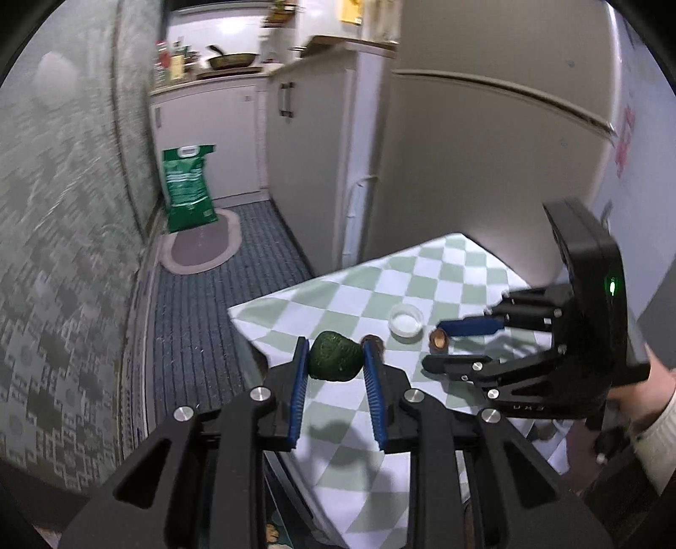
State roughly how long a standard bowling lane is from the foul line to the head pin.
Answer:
A standard bowling lane is about 18 metres (60 feet) from the foul line to the head pin.
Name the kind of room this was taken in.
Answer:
It looks like a kitchen.
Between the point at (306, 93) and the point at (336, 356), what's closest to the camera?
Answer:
the point at (336, 356)
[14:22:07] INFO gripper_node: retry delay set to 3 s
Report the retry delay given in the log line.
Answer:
3 s
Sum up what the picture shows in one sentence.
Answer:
Two black grippers are at work over a checked table in a kitchen, one of them holding a dark green object.
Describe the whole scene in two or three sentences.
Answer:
A black gripper with blue finger pads holds a dark green, rounded object above a table with a green and white checked top. A second black gripper reaches in from the right, with a person's arm behind it, and a few small items lie on the table. Behind them are white cabinets, a large refrigerator-like appliance and a green bag on the floor.
